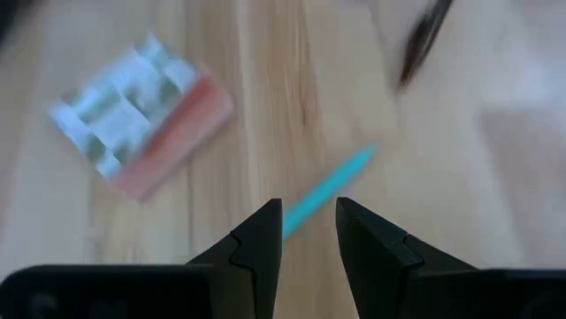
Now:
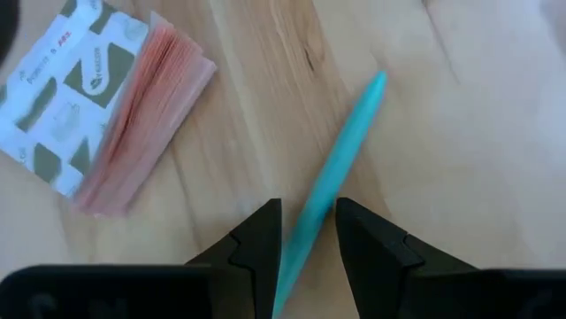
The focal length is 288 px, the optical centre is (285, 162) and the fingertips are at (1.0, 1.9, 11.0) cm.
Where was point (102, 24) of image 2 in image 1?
[163, 64]
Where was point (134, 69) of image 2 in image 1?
[178, 100]
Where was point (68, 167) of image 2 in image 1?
[111, 156]
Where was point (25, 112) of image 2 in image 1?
[88, 110]
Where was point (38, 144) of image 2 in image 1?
[92, 135]
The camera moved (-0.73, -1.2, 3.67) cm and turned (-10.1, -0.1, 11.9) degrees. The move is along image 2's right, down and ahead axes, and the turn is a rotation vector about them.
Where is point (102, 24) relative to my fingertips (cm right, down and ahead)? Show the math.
Same point in image 1: (163, 64)
Lens distortion: small
Without the rotation = (163, 64) rotated by (10.1, 0.1, -11.9) degrees = (131, 34)
Shift in x = 131 - 102 = 29 px
Pixels from centre = 131 - 285 = -154 px
Depth = (focal length * move right - pixels from centre * move ahead) / shift = (288 * (-0.73) - (-154) * 3.67) / 29 = (-210.24 - (-565.18)) / 29 = 354.94 / 29 = 12.2 cm
Right of the camera ≈ -7.9 cm
Down from the camera ≈ -5.9 cm
From the fingertips = (right, down, depth) - fingertips = (-7.9, -5.9, 12.2) - (1.0, 1.9, 11.0) = (-8.9, -7.8, 1.2) cm
If I closed now, would that point be between the fingertips? no
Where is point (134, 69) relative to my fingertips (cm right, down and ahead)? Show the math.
Same point in image 1: (178, 100)
Lens distortion: small
Without the rotation = (178, 100) rotated by (10.1, 0.1, -11.9) degrees = (157, 70)
Shift in x = 157 - 134 = 23 px
Pixels from centre = 157 - 285 = -128 px
Depth = (focal length * move right - pixels from centre * move ahead) / shift = (288 * (-0.73) - (-128) * 3.67) / 23 = (-210.24 - (-469.76)) / 23 = 259.52 / 23 = 11.3 cm
Right of the camera = (x - centre x) * depth / focal length = (134 - 285) * 11.3 / 288 = -5.9 cm
Down from the camera = (y - centre y) * depth / focal length = (69 - 162) * 11.3 / 288 = -3.6 cm
From the fingertips = (right, down, depth) - fingertips = (-5.9, -3.6, 11.3) - (1.0, 1.9, 11.0) = (-6.9, -5.5, 0.3) cm
If I closed now, would that point be between the fingertips? no
